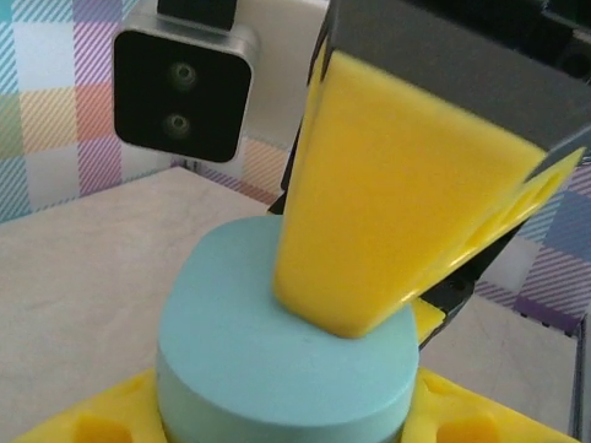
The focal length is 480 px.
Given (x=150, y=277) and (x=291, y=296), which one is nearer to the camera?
(x=291, y=296)

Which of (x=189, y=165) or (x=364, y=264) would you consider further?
(x=189, y=165)

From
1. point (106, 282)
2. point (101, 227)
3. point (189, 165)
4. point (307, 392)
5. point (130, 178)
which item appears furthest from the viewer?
point (189, 165)

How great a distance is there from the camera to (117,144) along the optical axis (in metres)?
0.803

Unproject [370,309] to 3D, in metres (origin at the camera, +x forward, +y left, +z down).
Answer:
(0.068, -0.010, 0.012)

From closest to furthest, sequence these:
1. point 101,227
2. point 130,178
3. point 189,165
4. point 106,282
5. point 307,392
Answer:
point 307,392 → point 106,282 → point 101,227 → point 130,178 → point 189,165

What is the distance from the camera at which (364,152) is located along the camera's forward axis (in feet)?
0.208

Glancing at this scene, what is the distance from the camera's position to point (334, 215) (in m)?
0.066

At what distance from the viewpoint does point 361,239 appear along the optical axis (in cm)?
6.6

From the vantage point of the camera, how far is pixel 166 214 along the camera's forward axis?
74.4cm

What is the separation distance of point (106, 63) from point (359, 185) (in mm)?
766

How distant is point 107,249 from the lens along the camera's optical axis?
0.629 meters

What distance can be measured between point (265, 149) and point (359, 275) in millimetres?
841

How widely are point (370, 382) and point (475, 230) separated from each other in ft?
0.079

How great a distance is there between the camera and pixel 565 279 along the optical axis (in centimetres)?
70.1

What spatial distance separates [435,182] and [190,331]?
0.038 metres

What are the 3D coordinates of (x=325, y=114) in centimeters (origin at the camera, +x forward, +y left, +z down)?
(6.4, -0.4, -1.4)

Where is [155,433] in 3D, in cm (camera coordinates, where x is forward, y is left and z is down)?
(6.4, 1.9, 2.9)

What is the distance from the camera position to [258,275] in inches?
3.11

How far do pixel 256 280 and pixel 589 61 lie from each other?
0.322ft

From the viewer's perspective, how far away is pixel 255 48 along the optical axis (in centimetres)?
14.1

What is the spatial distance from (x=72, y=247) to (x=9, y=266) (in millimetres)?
80

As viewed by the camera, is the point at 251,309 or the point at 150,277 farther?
the point at 150,277
